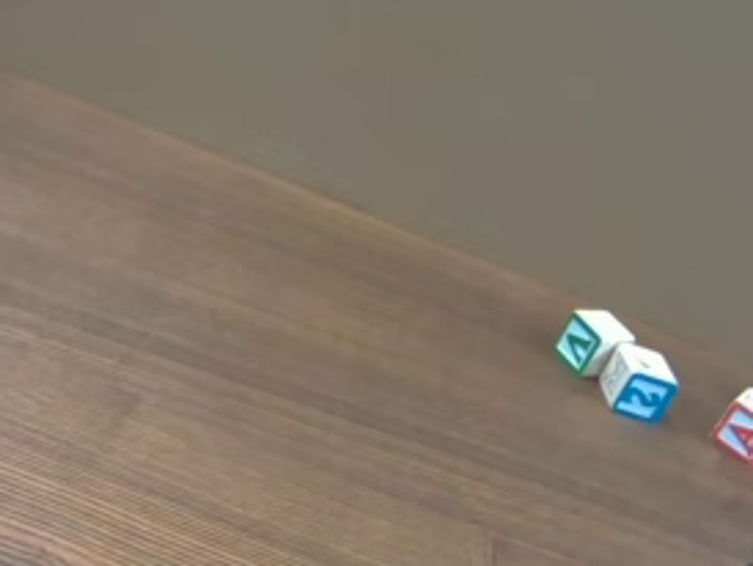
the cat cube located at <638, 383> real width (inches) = 1.6
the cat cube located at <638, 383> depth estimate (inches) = 20.1
